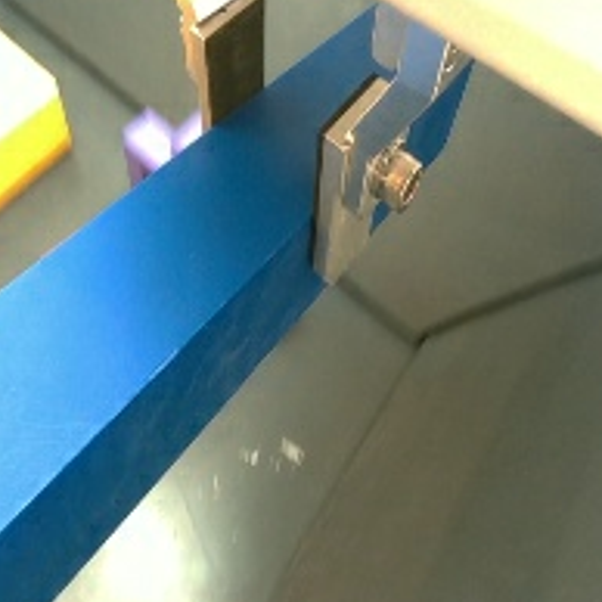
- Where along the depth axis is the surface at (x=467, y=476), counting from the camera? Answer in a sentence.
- From where the picture was taken, the surface at (x=467, y=476) is about 29.6 cm away.
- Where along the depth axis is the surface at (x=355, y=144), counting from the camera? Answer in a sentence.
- From where the picture was taken, the surface at (x=355, y=144) is about 10.6 cm away.
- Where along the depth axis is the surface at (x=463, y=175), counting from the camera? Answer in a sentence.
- From where the picture was taken, the surface at (x=463, y=175) is about 38.0 cm away.
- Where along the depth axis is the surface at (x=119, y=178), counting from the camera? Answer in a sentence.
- From where the picture was taken, the surface at (x=119, y=178) is about 45.7 cm away.
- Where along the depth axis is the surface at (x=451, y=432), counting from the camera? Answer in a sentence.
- From where the picture was taken, the surface at (x=451, y=432) is about 32.4 cm away.
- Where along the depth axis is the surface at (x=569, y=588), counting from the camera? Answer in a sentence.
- From where the picture was taken, the surface at (x=569, y=588) is about 22.7 cm away.
